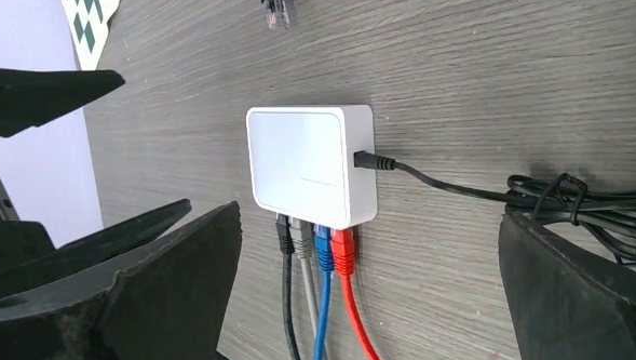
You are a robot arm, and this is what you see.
1. Tell me how far into the scene the spot at pixel column 200, row 29 sits, measured from the camera. Tell me briefly.
Approximately 40.9 centimeters.
2. What's the range from the camera to the spot at pixel column 210, row 145? Tell me briefly.
Maybe 43.4 centimeters.
3. Can you tell if the spot at pixel column 400, row 264 is closer to the camera than the spot at pixel column 37, row 25? True or false?
true
